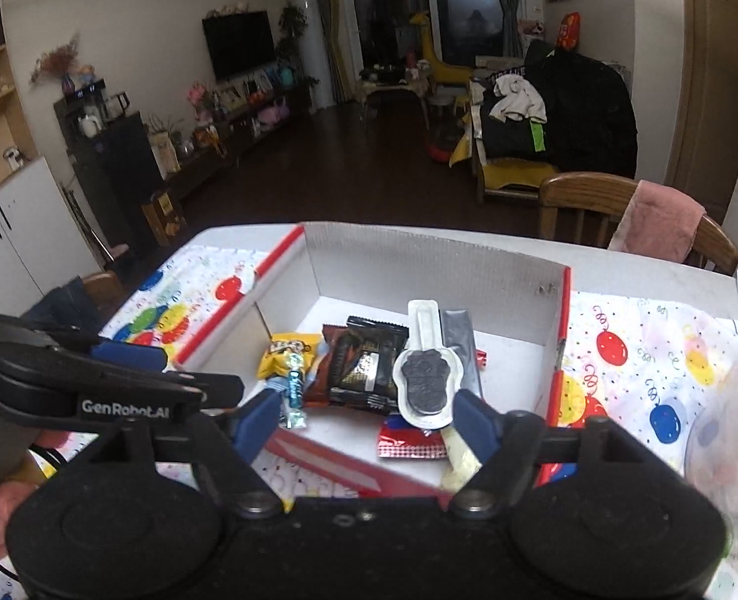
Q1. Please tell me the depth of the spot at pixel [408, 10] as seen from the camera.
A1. Roughly 345.2 centimeters.

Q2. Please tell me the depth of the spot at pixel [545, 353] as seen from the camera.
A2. Roughly 33.3 centimeters.

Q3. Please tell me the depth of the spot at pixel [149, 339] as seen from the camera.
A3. Roughly 44.6 centimeters.

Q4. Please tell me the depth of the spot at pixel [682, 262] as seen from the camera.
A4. Roughly 51.8 centimeters.

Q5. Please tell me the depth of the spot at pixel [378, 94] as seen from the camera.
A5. Roughly 307.2 centimeters.

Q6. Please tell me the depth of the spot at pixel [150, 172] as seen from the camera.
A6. Roughly 203.8 centimeters.

